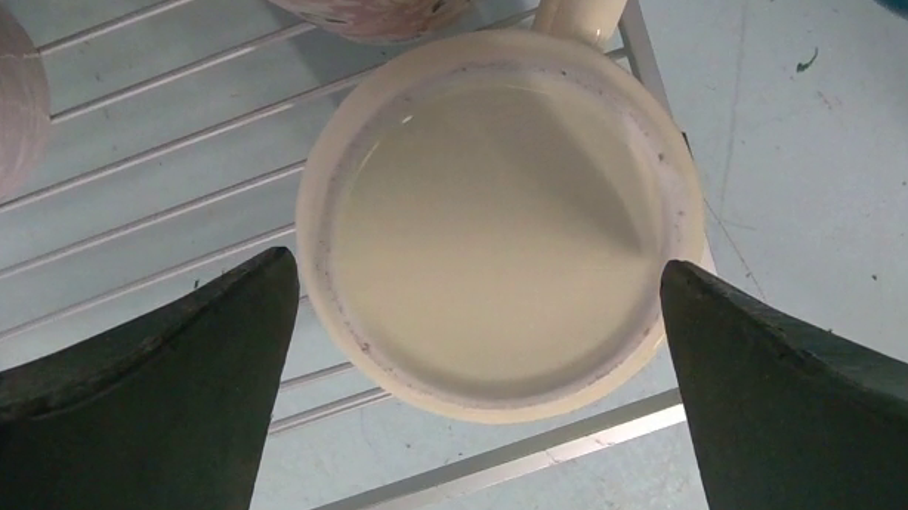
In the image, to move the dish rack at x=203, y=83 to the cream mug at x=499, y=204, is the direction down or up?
down
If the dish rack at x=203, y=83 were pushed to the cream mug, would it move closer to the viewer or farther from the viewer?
closer
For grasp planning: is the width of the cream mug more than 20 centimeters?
Nope.
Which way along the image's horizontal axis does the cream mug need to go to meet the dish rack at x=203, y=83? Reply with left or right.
left
